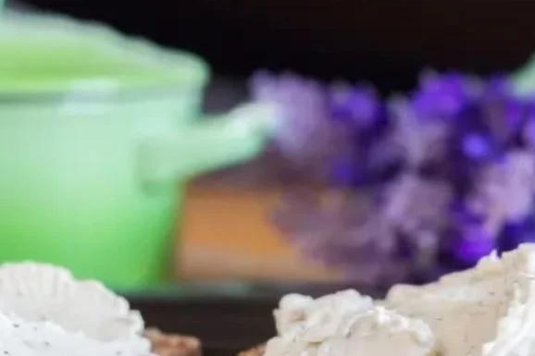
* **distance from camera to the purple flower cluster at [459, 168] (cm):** 51.3
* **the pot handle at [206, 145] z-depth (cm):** 48.6
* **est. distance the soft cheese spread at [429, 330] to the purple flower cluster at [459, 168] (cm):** 15.7
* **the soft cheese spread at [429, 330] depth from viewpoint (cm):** 36.1
